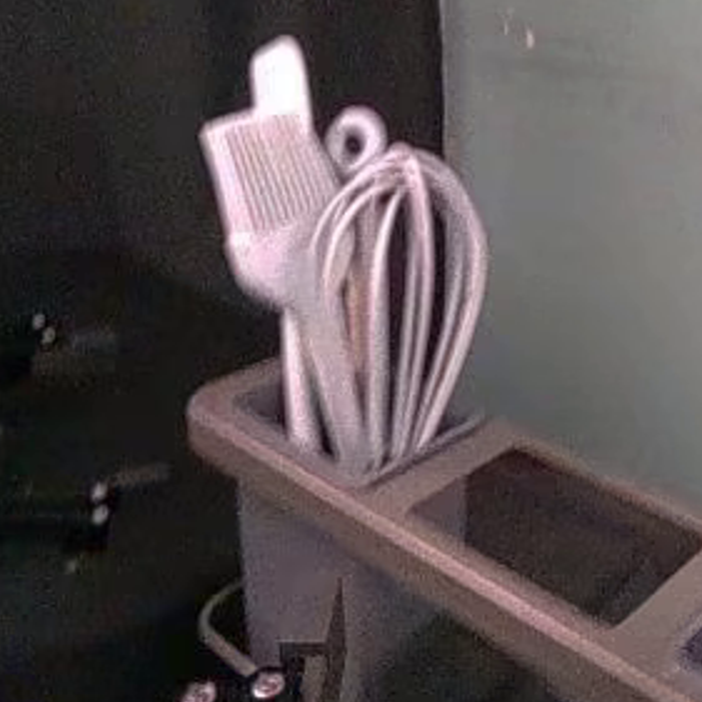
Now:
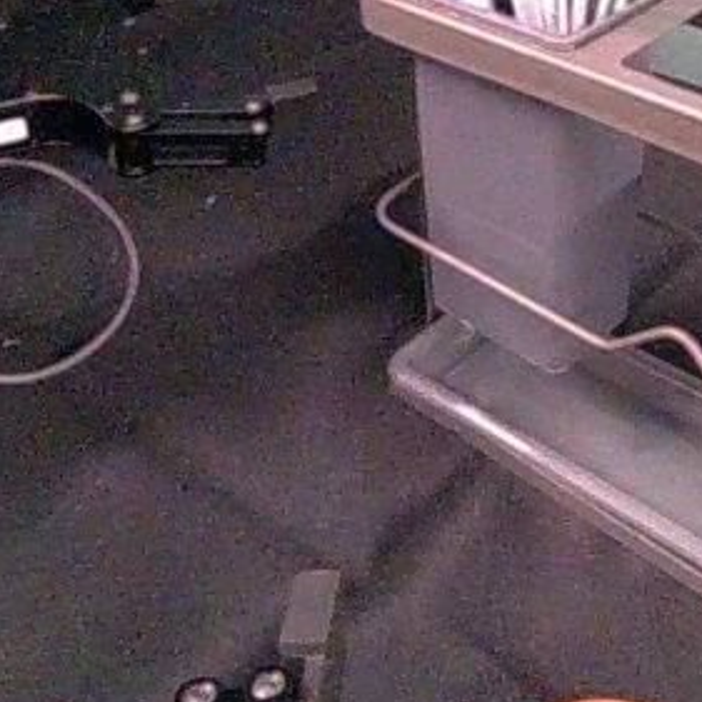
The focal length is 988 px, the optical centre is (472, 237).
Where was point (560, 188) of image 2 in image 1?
[363, 620]
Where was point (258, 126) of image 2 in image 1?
[99, 514]
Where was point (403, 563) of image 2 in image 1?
out of view
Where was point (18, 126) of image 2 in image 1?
out of view
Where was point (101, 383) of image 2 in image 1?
out of view
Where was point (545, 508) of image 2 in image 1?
out of view
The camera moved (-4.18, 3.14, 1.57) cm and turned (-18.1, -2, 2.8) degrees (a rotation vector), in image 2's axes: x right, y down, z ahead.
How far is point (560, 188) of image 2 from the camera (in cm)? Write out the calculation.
Same point in image 1: (363, 620)
Lens distortion: small
With the camera's turn undone = (363, 620) rotated by (18.1, 2, -2.8) degrees = (414, 293)
Shift in x = 414 - 560 = -146 px
Pixels from centre = 414 - 472 = -58 px
Depth = (focal length × move right - pixels from centre × move ahead) / shift = (988 × (-4.18) - (-58) × 1.57) / (-146) = (-4129.84 - (-91.06)) / (-146) = -4038.78 / (-146) = 27.7 cm
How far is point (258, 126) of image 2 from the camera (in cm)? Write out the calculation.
Same point in image 1: (99, 514)
Lens distortion: small
With the camera's turn undone = (99, 514) rotated by (18.1, 2, -2.8) degrees = (157, 210)
Shift in x = 157 - 258 = -101 px
Pixels from centre = 157 - 472 = -315 px
Depth = (focal length × move right - pixels from centre × move ahead) / shift = (988 × (-4.18) - (-315) × 1.57) / (-101) = (-4129.84 - (-494.55)) / (-101) = -3635.29 / (-101) = 36.0 cm
